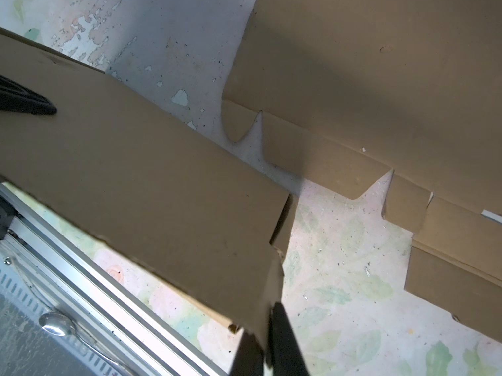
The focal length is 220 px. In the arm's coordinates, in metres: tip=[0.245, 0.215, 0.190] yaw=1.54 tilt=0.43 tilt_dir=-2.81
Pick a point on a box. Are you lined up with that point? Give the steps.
Box: at (418, 78)
Spot straight below the gripper: (285, 221)
Gap right in the picture ≈ 0.138 m
Gap up in the picture ≈ 0.148 m
Picture right, in the arm's axes = (cos(yaw), sin(yaw)) = (cos(1.54), sin(1.54)) = (0.031, 1.000)
Picture up, in the arm's axes = (-sin(yaw), cos(yaw)) = (-1.000, 0.031)
Move = gap right × picture right + gap up × picture up = 0.138 × (0.031, 1.000) + 0.148 × (-1.000, 0.031) = (-0.144, 0.143) m
New position = tip + move = (0.245, 0.215) + (-0.144, 0.143) = (0.101, 0.358) m
Distance to move = √((-0.144)² + 0.143²) = 0.203 m
Lined up (within 0.02 m)? 0.203 ≥ 0.02, so no
